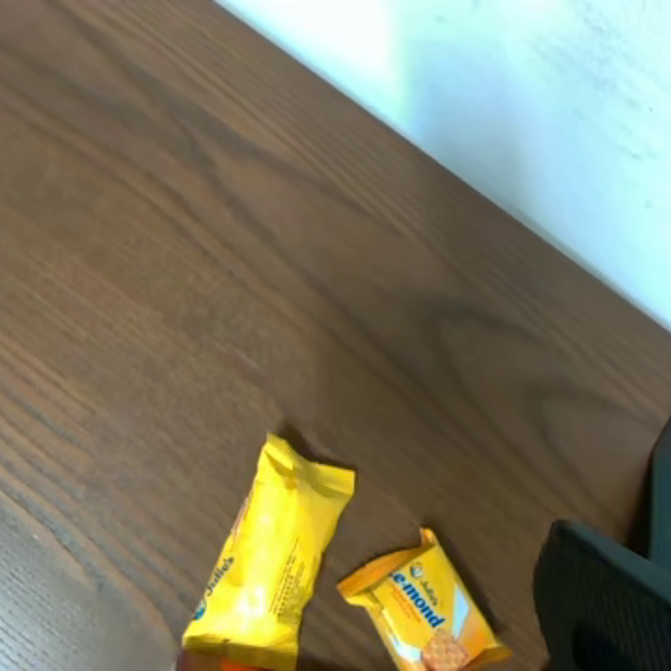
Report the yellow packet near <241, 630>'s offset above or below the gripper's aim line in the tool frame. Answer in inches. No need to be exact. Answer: down 8 inches
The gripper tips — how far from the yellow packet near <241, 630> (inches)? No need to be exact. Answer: 10 inches
